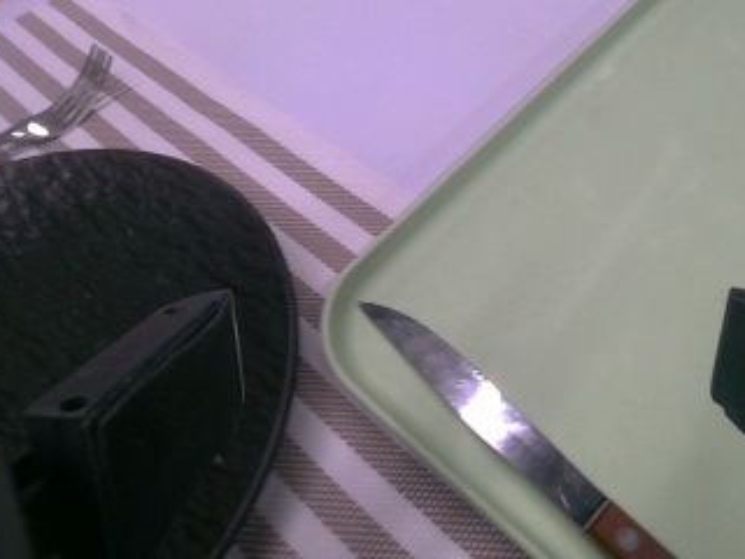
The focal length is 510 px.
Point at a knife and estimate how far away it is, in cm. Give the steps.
Position in the image: (497, 422)
Opposite edges: (495, 451), (526, 419)
Apparent span = √((526 - 495)² + (451 - 419)²) = 45 px
Physical span ≈ 1.5 cm
Depth = focal length · physical span / apparent span = 510 · 1.5 / 45 = 17.0 cm
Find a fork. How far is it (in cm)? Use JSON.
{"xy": [96, 87], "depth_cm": 27.7}
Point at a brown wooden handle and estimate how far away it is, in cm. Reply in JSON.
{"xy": [613, 529], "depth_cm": 15.1}
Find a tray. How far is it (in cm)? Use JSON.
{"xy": [699, 171], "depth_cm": 22.0}
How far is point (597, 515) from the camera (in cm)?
15.3
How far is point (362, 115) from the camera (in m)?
0.26
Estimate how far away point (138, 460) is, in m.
0.07
